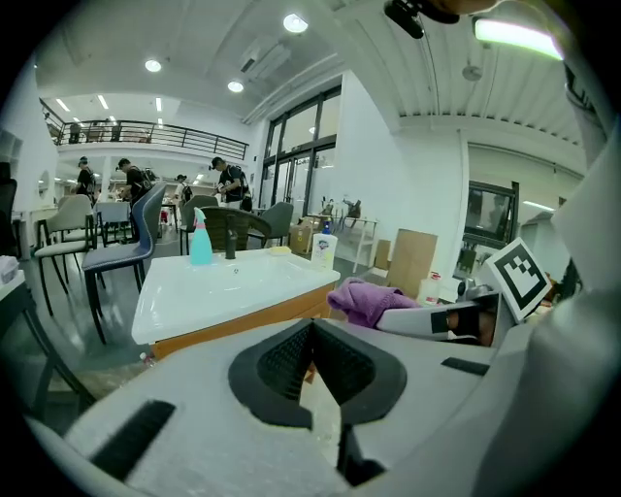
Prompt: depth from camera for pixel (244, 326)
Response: 11.7 in

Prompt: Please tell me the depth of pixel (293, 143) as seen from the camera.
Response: 160.8 in

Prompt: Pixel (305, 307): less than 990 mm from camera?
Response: yep

